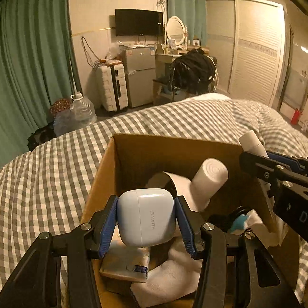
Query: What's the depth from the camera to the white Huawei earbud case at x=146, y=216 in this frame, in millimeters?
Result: 98
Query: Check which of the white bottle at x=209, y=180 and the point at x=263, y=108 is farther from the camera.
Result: point at x=263, y=108
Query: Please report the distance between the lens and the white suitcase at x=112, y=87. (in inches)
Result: 59.6
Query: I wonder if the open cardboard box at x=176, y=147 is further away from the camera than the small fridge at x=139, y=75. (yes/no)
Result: no
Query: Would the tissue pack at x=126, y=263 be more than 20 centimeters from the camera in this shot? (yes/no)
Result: no
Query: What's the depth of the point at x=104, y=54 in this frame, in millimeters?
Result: 1534
